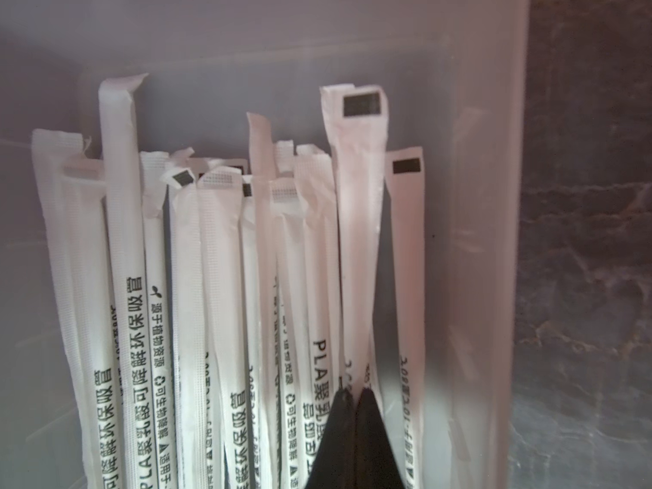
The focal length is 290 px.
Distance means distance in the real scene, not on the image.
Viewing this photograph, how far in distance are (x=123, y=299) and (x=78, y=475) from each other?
3.13 inches

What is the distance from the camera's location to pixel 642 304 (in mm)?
96

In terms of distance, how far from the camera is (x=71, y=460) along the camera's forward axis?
0.449 ft

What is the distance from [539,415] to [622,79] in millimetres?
121

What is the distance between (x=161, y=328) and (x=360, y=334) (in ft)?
0.291

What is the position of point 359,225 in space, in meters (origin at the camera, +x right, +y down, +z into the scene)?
(0.012, -0.006, 0.098)

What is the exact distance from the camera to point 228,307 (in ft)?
0.385

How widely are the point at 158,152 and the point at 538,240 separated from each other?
0.154 m

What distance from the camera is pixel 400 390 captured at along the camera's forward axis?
105 millimetres

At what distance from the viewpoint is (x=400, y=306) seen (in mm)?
104

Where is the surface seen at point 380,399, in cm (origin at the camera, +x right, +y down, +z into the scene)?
(2.0, 5.3, 10.5)

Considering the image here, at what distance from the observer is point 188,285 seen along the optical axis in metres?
0.122

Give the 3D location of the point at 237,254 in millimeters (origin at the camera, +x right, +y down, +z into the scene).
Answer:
(-34, 4, 116)

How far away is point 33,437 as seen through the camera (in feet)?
0.406

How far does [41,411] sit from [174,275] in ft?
0.233

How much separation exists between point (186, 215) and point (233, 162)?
2.6 cm

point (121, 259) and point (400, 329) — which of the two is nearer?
point (400, 329)

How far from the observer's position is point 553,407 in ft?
0.350

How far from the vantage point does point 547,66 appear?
3.87 inches

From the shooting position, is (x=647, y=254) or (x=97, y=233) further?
(x=97, y=233)

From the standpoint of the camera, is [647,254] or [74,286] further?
[74,286]
